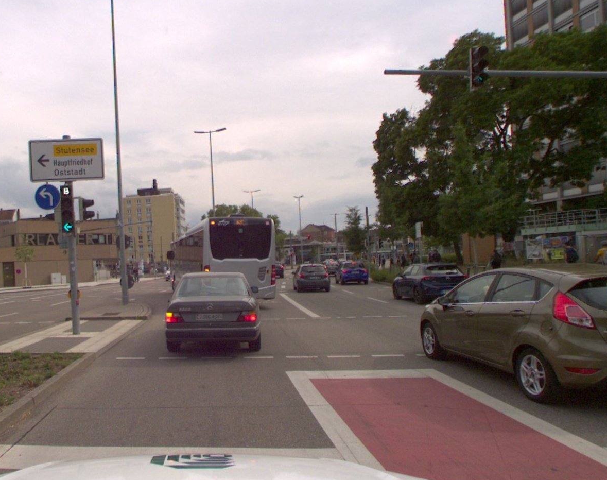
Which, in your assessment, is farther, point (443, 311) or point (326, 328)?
point (326, 328)

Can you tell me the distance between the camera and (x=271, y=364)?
769cm

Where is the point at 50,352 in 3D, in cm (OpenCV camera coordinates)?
(-463, 203, 835)

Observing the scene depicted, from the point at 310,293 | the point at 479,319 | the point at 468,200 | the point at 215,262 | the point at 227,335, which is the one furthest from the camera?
the point at 310,293

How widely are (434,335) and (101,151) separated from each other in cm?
791

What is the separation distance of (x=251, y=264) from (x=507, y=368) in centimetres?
1110

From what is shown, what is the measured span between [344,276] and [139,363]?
25.6m

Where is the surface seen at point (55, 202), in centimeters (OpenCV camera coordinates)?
(-568, -89, 1059)

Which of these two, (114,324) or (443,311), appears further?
(114,324)

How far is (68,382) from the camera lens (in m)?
6.09

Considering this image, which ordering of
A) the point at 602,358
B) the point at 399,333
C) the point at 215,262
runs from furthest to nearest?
the point at 215,262 → the point at 399,333 → the point at 602,358

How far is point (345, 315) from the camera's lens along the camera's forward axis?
593 inches

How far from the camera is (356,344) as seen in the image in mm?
9736

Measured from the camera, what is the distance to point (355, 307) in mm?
17675

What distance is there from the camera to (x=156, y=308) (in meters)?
17.9

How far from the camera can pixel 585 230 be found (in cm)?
3468

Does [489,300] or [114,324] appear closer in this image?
[489,300]

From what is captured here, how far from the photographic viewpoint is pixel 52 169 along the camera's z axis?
10.6 m

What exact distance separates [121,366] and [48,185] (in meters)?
5.50

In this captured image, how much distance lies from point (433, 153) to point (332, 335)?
37083mm

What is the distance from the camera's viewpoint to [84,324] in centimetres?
1272

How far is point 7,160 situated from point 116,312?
6.49m

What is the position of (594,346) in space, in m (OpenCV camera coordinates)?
(2.58, 0.99, 5.34)
